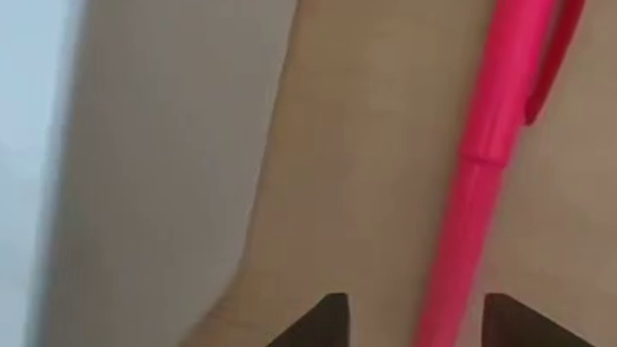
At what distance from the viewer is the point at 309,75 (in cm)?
13.3

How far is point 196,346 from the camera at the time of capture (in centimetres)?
14.6

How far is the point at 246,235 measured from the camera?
14.0 cm

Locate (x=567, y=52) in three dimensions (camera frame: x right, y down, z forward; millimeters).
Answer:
(56, -26, 118)

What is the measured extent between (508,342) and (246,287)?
72 mm

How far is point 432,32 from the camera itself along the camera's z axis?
0.125 m

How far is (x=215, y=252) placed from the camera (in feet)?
0.420

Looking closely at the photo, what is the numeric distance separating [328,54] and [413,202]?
39 millimetres

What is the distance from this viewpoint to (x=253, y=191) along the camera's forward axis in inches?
5.42

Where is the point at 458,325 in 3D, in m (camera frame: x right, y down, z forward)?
(0.035, 0.036, 0.127)

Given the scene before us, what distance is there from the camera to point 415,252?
130mm

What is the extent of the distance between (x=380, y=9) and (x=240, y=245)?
2.52 inches

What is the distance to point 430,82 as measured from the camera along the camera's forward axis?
126mm

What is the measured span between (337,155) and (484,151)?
0.034m

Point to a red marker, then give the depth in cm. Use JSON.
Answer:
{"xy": [486, 193], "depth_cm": 11.9}
